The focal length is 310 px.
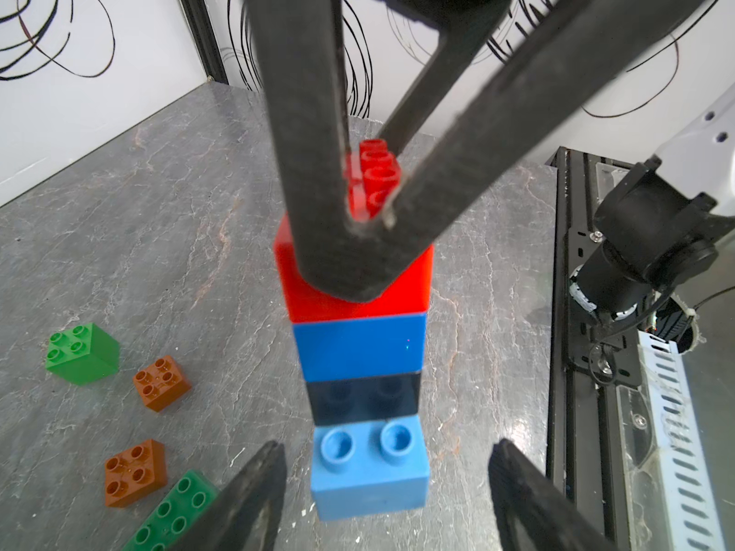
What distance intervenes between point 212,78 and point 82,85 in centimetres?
24.8

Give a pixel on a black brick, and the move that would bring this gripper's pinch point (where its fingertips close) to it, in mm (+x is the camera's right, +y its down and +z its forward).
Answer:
(363, 397), offset (-7, -20, -10)

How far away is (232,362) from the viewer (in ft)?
1.018

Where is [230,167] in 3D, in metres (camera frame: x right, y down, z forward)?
(-0.212, -0.157, 0.498)

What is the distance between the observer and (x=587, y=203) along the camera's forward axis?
1.486 ft

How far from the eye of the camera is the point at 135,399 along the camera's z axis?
291 millimetres

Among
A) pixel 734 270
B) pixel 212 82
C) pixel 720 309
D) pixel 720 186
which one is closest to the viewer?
pixel 720 186

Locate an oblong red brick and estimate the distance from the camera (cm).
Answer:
(408, 290), 6.7 cm

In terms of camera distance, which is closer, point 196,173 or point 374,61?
point 196,173

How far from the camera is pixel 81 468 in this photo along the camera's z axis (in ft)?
0.853

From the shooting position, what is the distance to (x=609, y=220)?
0.270m

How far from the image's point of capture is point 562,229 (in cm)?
41.9

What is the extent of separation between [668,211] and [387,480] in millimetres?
296

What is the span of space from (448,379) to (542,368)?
0.100 meters

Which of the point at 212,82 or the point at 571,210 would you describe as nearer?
the point at 571,210

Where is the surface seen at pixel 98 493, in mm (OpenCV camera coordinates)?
(-207, 159, 249)

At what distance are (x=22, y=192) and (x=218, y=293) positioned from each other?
365mm

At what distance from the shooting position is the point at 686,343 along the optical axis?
1.034 ft

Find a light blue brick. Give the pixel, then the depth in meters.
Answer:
(367, 471), 0.081 meters

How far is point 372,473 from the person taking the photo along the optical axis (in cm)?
8.1
